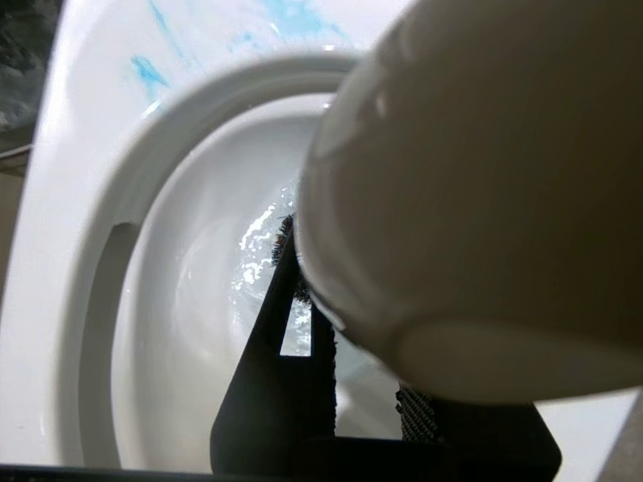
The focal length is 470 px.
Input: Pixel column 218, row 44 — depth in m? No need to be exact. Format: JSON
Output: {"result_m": 0.26}
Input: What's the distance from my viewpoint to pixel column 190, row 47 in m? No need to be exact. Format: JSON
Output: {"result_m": 0.27}
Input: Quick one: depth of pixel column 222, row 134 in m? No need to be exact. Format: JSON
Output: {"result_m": 0.32}
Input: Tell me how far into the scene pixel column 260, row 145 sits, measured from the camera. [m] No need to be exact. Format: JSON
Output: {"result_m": 0.35}
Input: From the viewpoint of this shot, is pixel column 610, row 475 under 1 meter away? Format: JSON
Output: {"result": true}
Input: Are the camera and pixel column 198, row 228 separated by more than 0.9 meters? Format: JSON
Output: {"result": false}
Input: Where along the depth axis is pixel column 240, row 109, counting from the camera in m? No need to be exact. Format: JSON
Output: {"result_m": 0.31}
